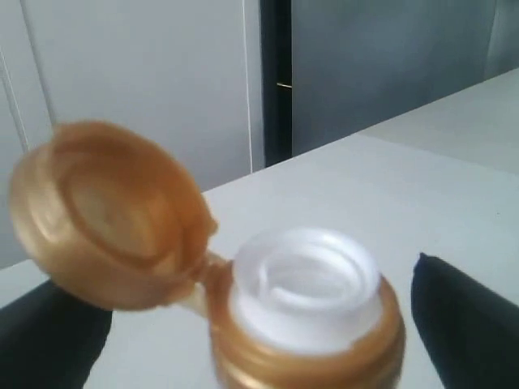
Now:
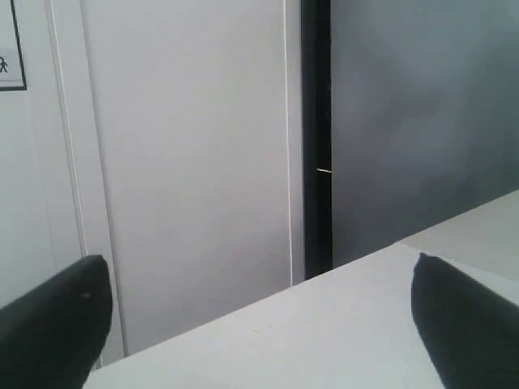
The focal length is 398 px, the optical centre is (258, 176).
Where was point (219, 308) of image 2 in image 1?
hidden
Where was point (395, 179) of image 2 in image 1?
[355, 77]
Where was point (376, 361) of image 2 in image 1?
[328, 233]
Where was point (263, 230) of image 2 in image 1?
[220, 130]
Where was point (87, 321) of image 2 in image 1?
on the gripper
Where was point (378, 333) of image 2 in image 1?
[331, 210]
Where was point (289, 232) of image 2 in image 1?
[248, 133]
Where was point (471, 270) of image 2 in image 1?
[423, 154]
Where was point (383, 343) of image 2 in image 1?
[335, 218]
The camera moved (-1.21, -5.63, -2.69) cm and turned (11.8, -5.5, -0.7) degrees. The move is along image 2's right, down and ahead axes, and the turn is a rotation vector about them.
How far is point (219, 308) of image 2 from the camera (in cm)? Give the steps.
Same point in image 1: hidden, so can't triangulate
Depth by eye: about 115.6 cm
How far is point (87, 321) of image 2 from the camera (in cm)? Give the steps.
Same point in image 1: it moves with the camera, so can't triangulate
Depth by eye: about 10.4 cm
